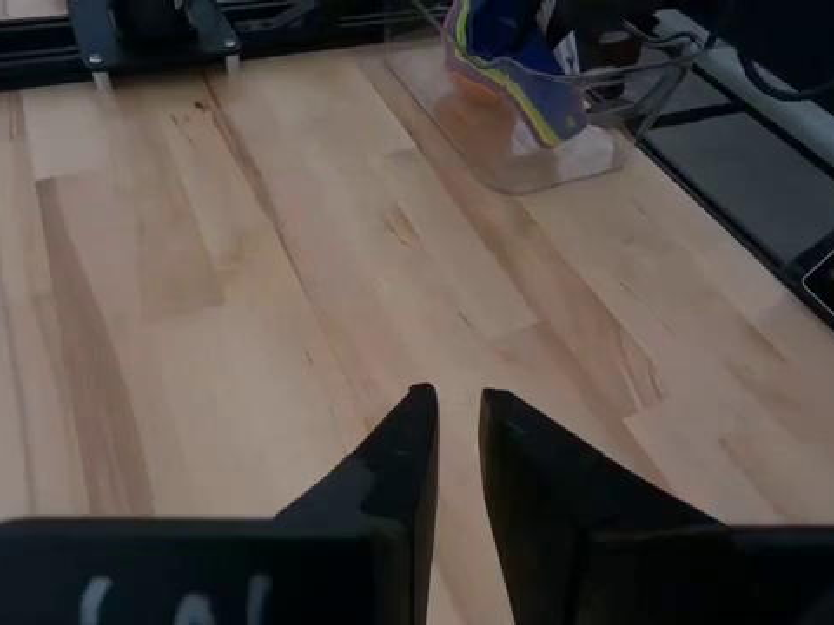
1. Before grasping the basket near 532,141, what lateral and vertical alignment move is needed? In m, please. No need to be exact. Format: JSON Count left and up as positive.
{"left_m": -0.09, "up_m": 0.03}
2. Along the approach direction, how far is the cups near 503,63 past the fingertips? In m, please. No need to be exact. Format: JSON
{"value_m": 0.38}
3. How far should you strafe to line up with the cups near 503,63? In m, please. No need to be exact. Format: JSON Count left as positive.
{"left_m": -0.06}
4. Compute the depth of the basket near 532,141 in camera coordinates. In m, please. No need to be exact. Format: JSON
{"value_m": 0.49}
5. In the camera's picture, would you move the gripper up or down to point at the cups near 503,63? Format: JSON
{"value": "up"}
